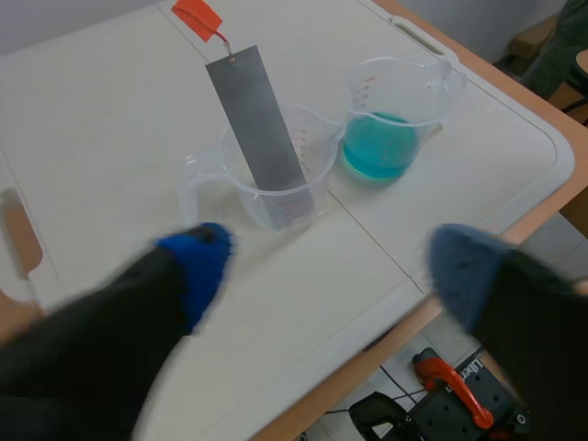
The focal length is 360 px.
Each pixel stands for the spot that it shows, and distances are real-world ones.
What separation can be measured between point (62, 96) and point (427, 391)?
59.9 cm

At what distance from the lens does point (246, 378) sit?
27.6 centimetres

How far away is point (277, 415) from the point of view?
26.6cm

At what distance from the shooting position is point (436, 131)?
41.2 cm

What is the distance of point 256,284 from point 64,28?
1.509 feet

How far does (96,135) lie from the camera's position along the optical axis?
1.296ft

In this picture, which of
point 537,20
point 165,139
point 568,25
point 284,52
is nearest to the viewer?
point 165,139

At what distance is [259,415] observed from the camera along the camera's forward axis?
0.264 meters

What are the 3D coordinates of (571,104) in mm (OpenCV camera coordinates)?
(703, -317, 918)

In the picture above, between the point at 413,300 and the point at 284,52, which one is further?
the point at 284,52

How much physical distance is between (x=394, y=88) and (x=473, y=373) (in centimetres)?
38.2

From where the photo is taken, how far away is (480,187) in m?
0.373

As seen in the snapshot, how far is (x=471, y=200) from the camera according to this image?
365mm

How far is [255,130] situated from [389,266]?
0.168 m

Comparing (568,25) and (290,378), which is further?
(568,25)

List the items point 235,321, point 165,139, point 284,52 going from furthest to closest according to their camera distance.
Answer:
point 284,52 > point 165,139 > point 235,321

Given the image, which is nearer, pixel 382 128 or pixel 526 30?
pixel 382 128

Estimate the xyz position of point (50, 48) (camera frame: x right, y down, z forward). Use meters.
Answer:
(-0.322, -0.234, 0.466)

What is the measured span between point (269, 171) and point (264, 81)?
7.4 cm

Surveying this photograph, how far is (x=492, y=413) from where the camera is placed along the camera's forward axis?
1.498 ft

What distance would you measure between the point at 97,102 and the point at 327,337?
1.225ft

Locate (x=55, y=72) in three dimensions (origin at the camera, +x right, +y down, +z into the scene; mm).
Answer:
(-300, -194, 444)

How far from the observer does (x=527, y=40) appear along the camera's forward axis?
1.481 meters
